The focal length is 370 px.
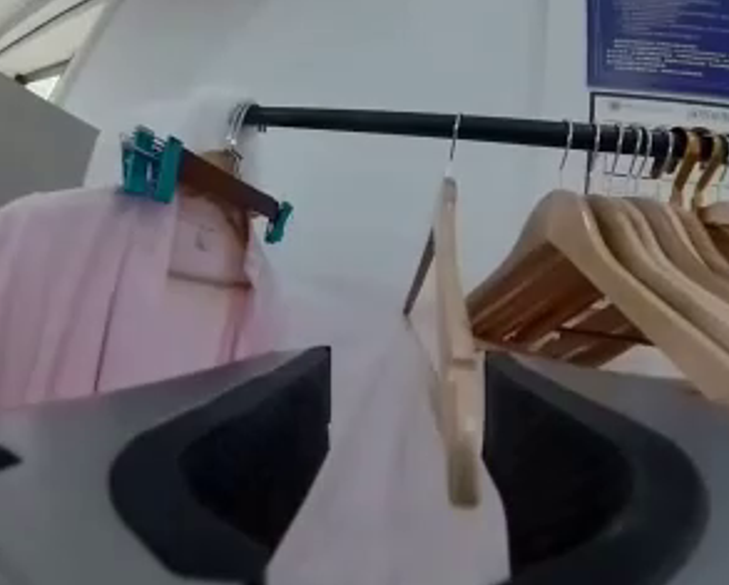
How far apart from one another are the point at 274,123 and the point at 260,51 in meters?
0.541

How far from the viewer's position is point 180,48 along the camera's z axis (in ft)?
2.971

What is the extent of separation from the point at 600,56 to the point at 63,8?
2.680 metres

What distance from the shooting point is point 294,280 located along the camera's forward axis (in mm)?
641

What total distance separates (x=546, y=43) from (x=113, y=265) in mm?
665

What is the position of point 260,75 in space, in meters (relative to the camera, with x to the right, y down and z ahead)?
(-0.252, -0.478, 0.747)

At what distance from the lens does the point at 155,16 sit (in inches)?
40.21

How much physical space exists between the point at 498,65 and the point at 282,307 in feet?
1.793

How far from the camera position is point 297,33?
72.1 centimetres

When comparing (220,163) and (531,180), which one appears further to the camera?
(531,180)

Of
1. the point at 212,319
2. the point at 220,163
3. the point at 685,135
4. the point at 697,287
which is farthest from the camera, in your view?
the point at 212,319

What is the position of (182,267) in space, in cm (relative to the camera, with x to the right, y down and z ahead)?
(-20.5, -2.0, 41.5)

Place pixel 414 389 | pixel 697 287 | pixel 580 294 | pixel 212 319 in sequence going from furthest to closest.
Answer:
pixel 414 389 > pixel 212 319 > pixel 580 294 > pixel 697 287

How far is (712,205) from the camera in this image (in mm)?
222

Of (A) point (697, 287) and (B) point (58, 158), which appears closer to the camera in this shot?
(A) point (697, 287)

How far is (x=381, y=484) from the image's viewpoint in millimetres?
559

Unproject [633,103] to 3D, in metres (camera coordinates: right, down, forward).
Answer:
(0.390, -0.247, 0.413)

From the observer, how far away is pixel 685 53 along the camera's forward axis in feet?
1.222

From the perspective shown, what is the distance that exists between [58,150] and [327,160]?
0.691m

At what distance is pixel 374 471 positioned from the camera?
56.5 cm

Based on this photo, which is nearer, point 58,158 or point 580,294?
point 580,294

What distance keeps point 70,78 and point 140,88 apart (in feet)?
2.243

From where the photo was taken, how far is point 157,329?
0.364 m
